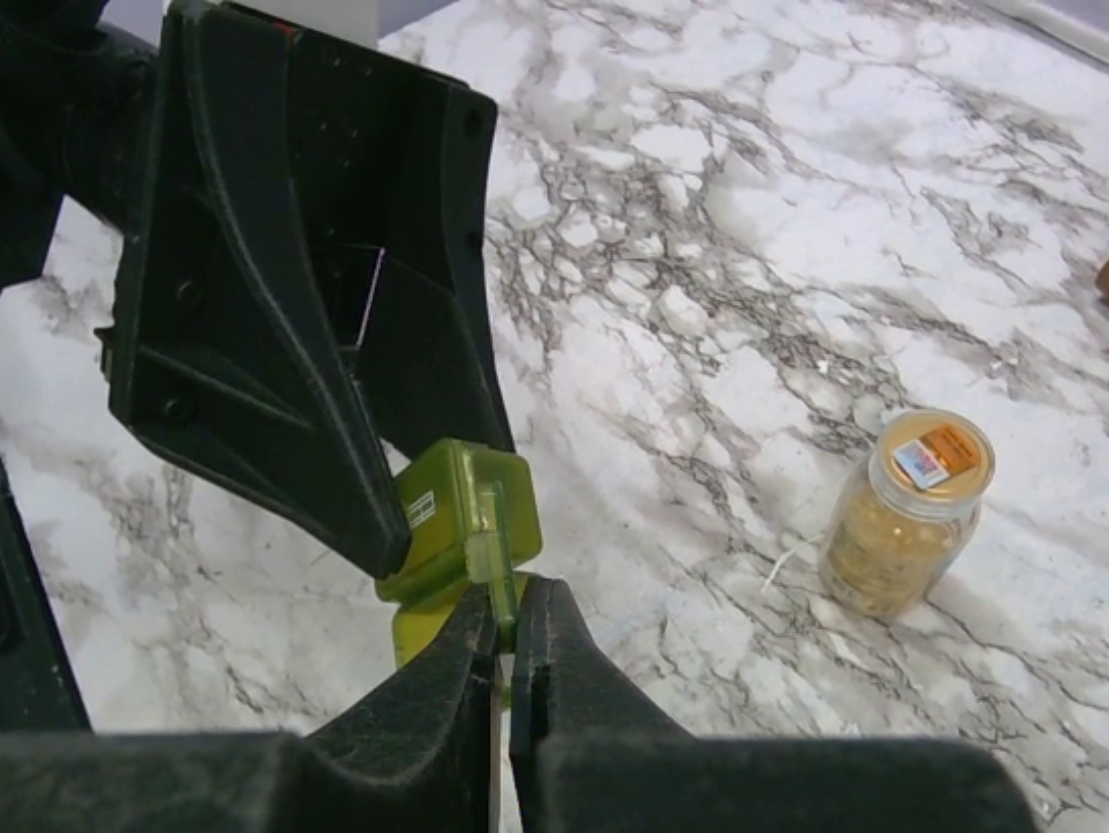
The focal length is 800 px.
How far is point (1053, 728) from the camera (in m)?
0.317
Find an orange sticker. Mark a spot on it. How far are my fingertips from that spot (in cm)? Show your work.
Where the fingertips would meet: pixel (518, 591), depth ≈ 14.9 cm
Orange sticker: pixel (951, 447), depth ≈ 27.8 cm
Ahead = object depth - fingertip depth = 27.8 - 14.9 = 12.9 cm
Right of the fingertips ≈ 14.5 cm
Down from the fingertips ≈ -3.4 cm
Total distance = sqrt(ahead^2 + right^2 + down^2) = sqrt(12.9^2 + 14.5^2 + (-3.4)^2) = 19.7 cm
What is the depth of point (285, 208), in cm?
17.2
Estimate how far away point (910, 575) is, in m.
0.309
